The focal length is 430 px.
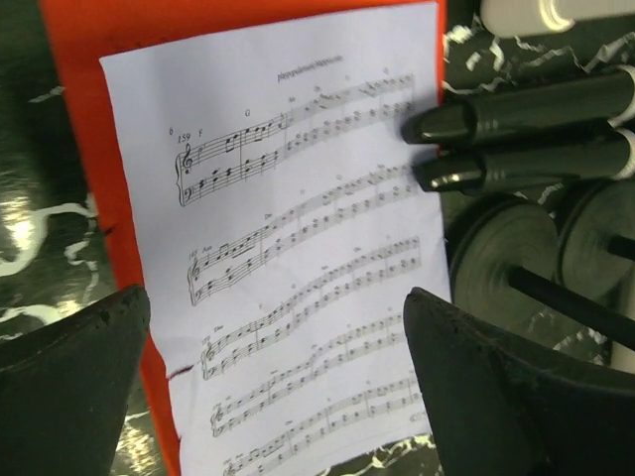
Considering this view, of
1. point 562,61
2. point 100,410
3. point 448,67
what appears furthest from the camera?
point 562,61

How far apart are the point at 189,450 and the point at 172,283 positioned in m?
0.112

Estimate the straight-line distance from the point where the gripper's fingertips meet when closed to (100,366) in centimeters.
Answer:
6.1

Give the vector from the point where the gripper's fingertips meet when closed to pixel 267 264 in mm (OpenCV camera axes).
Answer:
(-14, -4, 98)

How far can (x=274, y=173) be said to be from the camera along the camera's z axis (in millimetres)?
231

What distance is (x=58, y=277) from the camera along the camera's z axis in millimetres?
198

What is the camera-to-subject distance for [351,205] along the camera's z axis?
26.3cm

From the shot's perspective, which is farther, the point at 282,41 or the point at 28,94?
the point at 282,41

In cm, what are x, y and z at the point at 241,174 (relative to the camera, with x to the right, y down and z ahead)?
(-4.0, -3.4, 22.4)

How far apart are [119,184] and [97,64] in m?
0.054

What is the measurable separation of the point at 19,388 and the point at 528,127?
0.944ft

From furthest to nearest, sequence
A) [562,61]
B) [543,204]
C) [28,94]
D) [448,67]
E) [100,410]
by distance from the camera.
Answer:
[543,204] → [562,61] → [448,67] → [28,94] → [100,410]

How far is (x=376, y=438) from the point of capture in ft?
1.069

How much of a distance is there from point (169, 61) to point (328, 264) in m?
0.143

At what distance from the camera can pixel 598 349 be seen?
0.466 metres

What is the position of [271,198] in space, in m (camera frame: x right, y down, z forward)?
(-0.026, -0.021, 0.235)

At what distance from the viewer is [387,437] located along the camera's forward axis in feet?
1.081

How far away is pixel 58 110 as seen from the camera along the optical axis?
179mm

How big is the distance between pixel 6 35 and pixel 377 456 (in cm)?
36.5

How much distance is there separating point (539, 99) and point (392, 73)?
0.096m

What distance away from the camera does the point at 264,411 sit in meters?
0.274

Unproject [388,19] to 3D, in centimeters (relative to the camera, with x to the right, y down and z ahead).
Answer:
(3.9, -12.0, 24.0)

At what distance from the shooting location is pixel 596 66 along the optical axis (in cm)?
33.2

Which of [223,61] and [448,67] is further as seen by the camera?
[448,67]

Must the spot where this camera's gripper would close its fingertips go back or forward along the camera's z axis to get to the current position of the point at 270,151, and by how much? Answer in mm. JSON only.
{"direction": "forward", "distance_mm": 79}

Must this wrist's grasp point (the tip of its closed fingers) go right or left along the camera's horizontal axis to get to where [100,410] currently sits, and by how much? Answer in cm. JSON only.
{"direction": "left", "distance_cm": 4.1}

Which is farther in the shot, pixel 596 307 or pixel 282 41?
pixel 596 307
